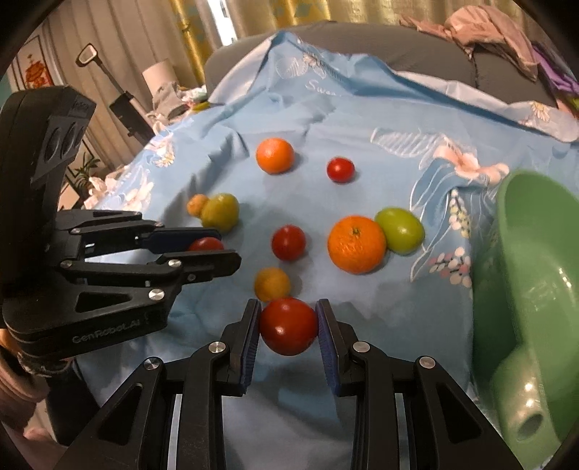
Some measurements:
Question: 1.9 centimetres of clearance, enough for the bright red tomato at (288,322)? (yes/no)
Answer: No.

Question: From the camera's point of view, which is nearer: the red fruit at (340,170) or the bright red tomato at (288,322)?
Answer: The bright red tomato.

